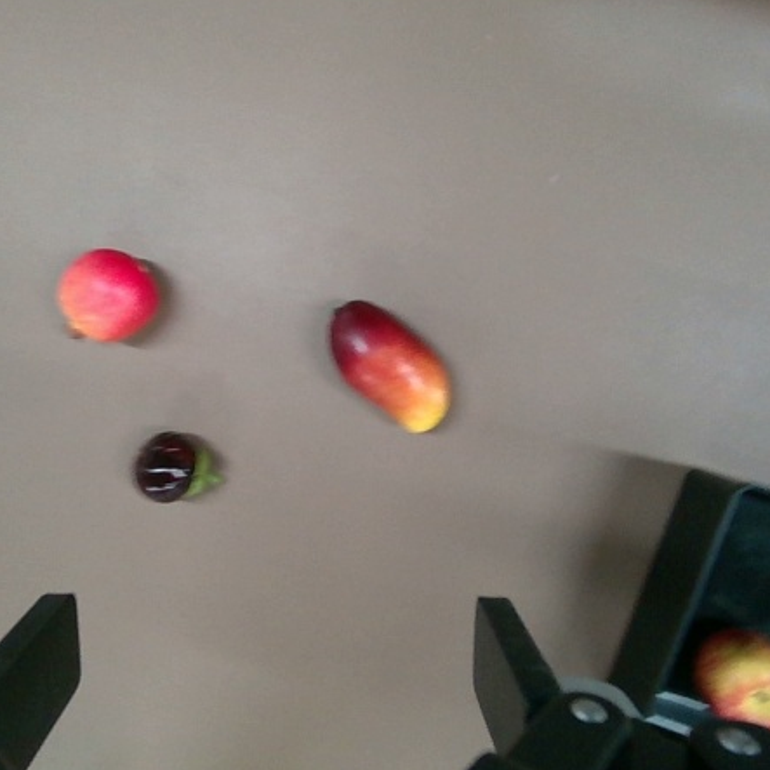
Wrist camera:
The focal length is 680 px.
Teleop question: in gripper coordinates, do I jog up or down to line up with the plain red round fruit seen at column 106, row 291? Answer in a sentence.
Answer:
For pointing at the plain red round fruit seen at column 106, row 291, the required vertical shift in gripper coordinates is up.
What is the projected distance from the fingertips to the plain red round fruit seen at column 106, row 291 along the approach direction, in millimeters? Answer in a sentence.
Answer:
The approach-axis offset between the TCP and the plain red round fruit seen at column 106, row 291 is 397mm.
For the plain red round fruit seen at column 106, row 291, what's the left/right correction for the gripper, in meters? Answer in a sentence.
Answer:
In the left-right direction, the plain red round fruit seen at column 106, row 291 is displaced from the claw by 0.164m left.
